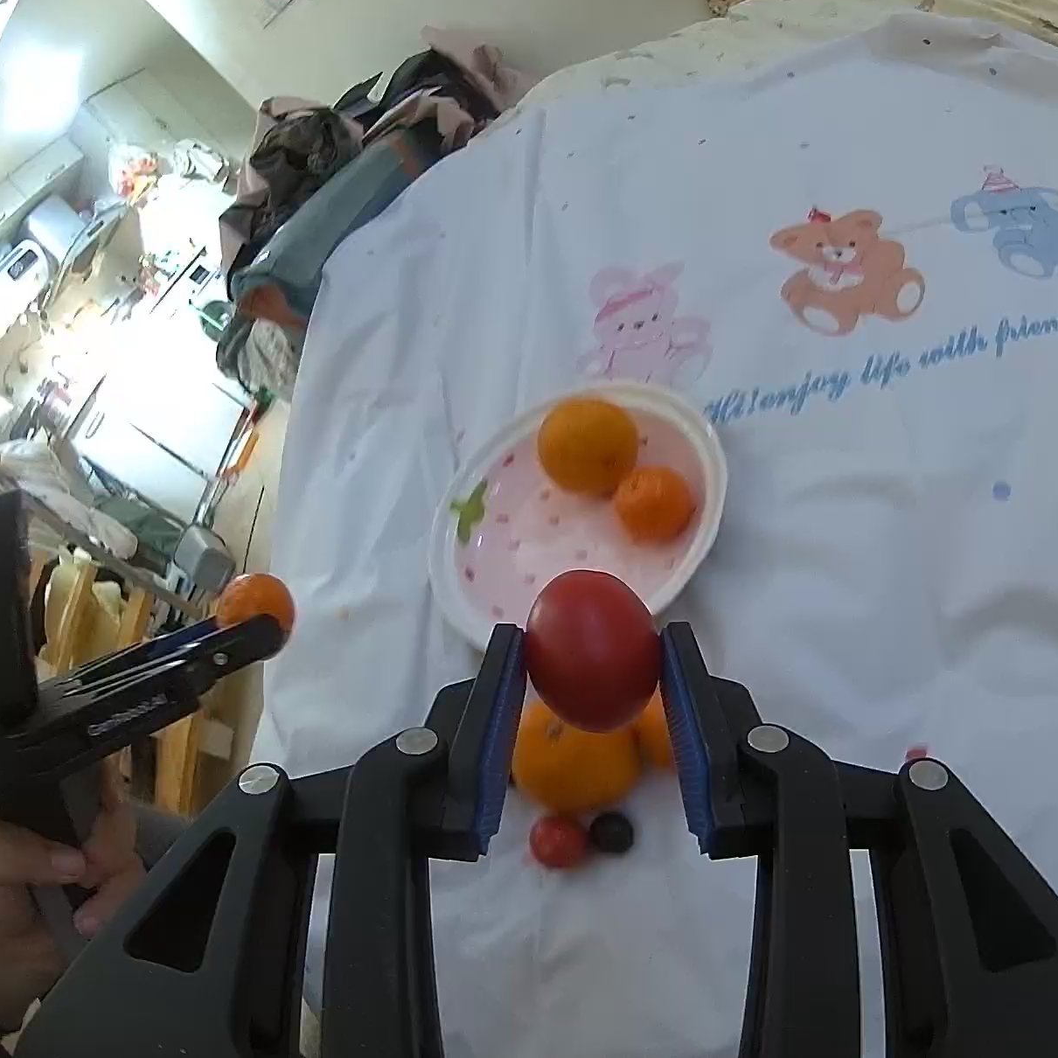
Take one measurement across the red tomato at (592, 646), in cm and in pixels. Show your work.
Physical span ≈ 3.7 cm
Edge pixels: (592, 571), (592, 731)
Apparent span = 731 - 571 = 160 px
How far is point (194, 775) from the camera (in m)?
0.985
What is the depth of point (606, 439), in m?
0.319
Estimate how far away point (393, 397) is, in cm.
49.9
